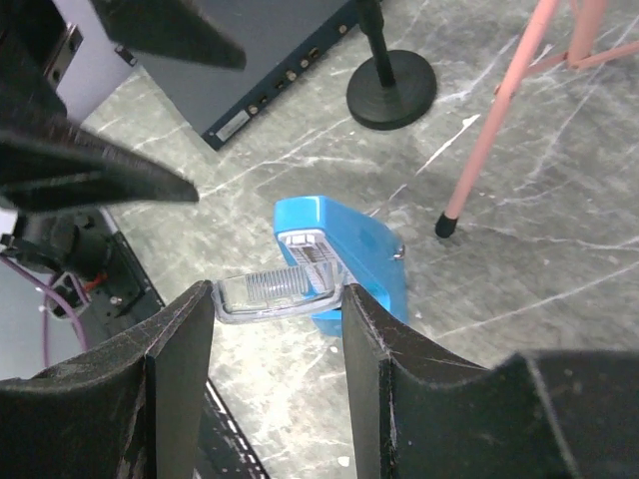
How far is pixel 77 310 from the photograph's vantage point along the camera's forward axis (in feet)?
1.91

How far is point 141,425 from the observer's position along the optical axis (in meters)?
0.07

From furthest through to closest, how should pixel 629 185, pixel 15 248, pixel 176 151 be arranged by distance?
pixel 176 151 > pixel 15 248 > pixel 629 185

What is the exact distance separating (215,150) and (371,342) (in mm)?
552

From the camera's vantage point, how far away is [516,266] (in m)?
0.43

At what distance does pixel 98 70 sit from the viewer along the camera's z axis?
27.97 inches

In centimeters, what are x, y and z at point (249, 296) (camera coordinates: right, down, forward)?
(-2.2, 1.8, 13.4)

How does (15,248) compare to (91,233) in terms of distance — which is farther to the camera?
(91,233)

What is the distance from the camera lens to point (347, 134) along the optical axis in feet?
1.79

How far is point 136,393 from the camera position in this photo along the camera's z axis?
7.1cm

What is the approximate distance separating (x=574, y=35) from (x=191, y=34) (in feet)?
1.23

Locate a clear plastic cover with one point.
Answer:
(276, 292)

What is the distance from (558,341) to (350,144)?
1.010 feet

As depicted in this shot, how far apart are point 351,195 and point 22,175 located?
382 millimetres

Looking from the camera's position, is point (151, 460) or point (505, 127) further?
point (505, 127)

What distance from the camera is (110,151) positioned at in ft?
0.53

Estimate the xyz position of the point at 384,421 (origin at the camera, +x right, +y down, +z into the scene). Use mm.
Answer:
(12, 32, 78)

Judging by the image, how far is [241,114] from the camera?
58.1cm
